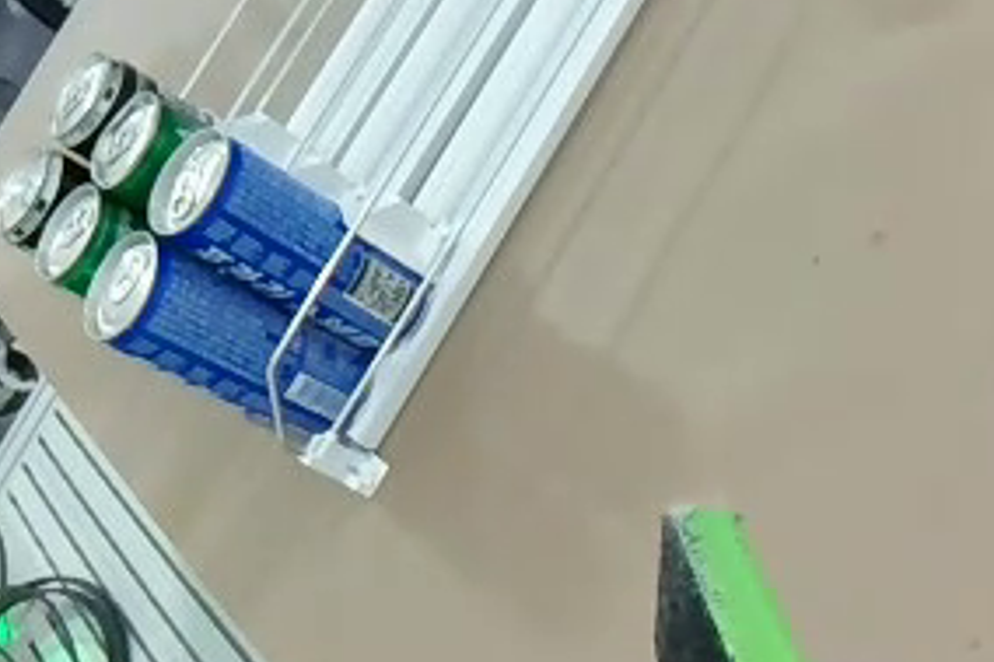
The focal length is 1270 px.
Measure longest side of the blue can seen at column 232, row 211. approx. 0.131 m
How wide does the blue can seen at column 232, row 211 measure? approx. 0.052 m
